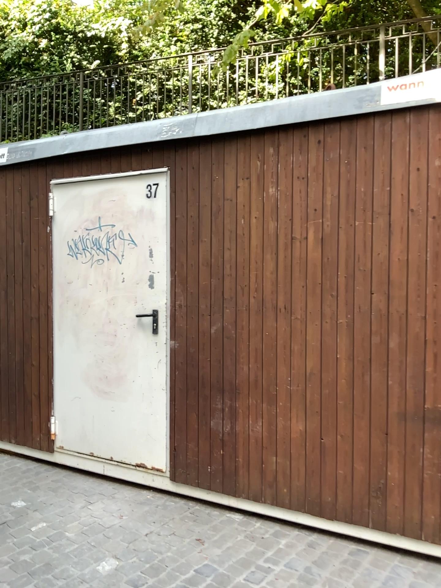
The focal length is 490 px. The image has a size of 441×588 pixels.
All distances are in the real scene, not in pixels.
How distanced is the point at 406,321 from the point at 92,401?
2.22 m

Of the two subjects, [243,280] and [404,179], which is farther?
[243,280]

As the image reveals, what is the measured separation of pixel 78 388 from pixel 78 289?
72 cm

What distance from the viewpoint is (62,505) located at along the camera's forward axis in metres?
3.10

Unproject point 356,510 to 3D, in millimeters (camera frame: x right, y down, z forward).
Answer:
(732, 1183, 2660)

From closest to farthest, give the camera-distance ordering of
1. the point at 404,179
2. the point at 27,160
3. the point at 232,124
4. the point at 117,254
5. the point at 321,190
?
the point at 404,179 → the point at 321,190 → the point at 232,124 → the point at 117,254 → the point at 27,160

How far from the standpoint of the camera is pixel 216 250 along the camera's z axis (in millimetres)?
3004

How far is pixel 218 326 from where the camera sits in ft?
9.89

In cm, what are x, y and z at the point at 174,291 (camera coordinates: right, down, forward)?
(-30, 0, 315)

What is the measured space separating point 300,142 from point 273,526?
2.21 meters

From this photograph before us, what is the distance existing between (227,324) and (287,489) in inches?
40.2

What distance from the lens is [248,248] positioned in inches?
114

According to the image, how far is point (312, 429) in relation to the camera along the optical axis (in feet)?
9.04

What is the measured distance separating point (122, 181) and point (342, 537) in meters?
2.59

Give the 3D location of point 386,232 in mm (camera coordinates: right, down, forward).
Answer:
(851, -312, 2533)

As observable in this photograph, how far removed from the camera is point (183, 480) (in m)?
3.19

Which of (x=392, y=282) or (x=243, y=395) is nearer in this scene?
(x=392, y=282)

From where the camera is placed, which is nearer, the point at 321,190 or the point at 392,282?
the point at 392,282

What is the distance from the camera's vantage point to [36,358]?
379 cm

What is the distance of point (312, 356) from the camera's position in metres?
2.74

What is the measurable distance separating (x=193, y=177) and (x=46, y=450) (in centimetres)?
237

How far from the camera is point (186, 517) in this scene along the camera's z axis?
2.94 metres

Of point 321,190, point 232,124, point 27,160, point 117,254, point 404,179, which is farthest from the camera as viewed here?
point 27,160
